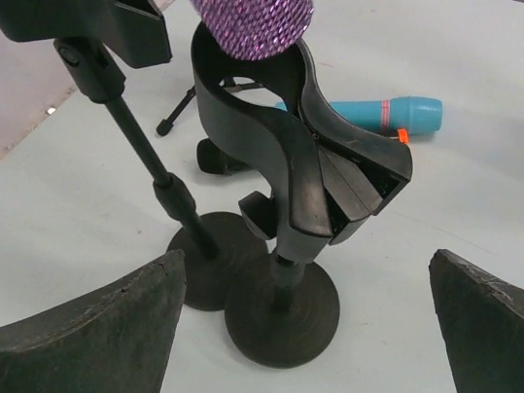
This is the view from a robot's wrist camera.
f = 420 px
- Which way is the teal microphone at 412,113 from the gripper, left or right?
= right
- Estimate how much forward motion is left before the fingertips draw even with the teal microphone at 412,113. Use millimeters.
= 314
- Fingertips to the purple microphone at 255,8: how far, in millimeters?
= 85
